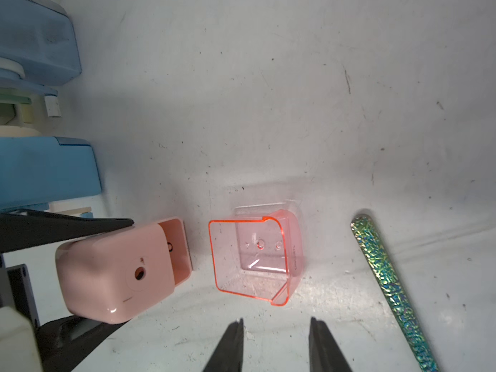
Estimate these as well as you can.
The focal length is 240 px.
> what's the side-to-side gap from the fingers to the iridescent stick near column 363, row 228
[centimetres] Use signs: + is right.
5.5
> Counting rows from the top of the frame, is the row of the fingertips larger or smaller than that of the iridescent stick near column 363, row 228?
larger
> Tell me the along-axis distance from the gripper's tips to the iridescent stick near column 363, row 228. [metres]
0.069
